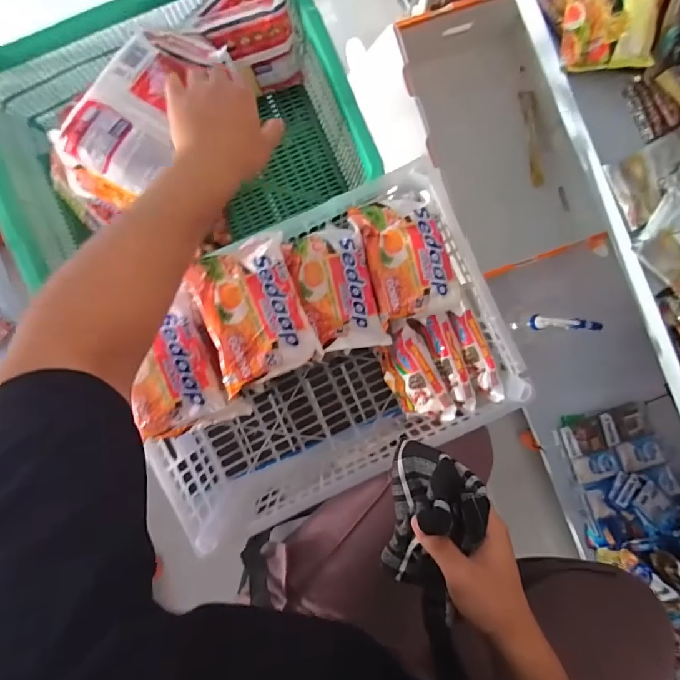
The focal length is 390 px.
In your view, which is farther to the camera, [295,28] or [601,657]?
[295,28]

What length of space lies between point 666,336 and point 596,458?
18.61 inches

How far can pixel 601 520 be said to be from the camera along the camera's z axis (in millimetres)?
824

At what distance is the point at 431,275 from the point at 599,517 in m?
0.763

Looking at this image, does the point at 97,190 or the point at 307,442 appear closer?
the point at 97,190

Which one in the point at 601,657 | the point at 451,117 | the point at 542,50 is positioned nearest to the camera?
the point at 601,657

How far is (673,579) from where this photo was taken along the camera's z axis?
768mm

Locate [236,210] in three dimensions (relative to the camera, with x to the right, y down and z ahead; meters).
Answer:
(-0.153, -0.193, 0.584)

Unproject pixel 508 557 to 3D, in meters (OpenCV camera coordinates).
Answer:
(0.136, 0.175, 0.304)

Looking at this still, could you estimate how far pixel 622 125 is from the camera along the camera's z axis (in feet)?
1.607

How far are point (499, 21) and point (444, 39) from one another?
10.9cm

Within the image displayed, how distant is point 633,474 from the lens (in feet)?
2.640

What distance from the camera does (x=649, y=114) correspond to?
1.531ft

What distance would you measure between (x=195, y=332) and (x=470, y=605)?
0.357 metres

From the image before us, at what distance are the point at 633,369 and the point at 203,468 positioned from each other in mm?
990

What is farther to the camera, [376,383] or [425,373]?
[376,383]

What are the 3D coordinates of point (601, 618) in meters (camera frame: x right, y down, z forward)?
(0.295, 0.314, 0.419)

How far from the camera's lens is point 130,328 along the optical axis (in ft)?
0.947

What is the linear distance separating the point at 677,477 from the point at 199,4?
1.195 m

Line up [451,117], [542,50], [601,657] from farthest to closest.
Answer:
[451,117] → [542,50] → [601,657]

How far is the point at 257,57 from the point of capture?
0.502m

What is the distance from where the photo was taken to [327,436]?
57.9 centimetres

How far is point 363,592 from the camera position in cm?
39.3
